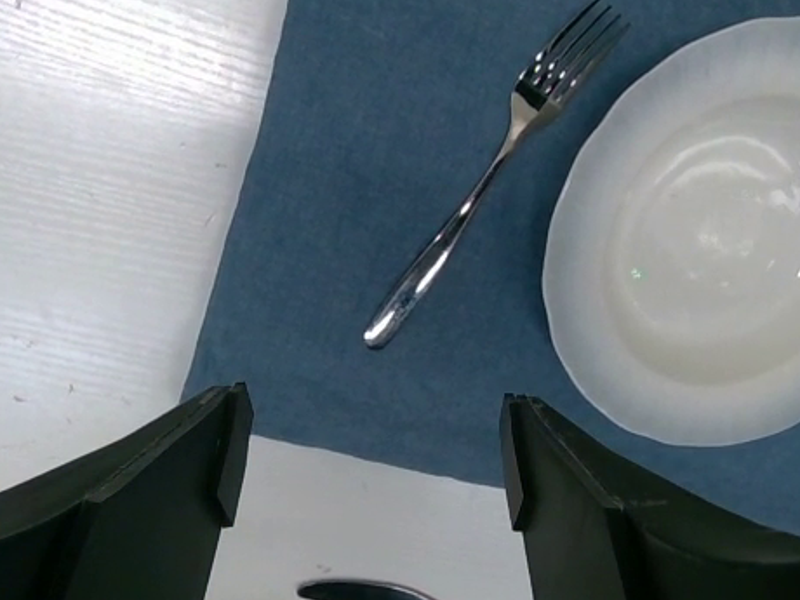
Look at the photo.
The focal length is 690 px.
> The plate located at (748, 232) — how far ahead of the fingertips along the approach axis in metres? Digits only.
0.182
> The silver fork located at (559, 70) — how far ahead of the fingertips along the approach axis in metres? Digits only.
0.209
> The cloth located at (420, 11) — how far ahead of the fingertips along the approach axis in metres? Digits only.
0.211
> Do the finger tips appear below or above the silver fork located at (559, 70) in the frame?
below
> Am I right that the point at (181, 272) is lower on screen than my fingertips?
no
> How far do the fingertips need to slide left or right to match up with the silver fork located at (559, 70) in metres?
right 0.078
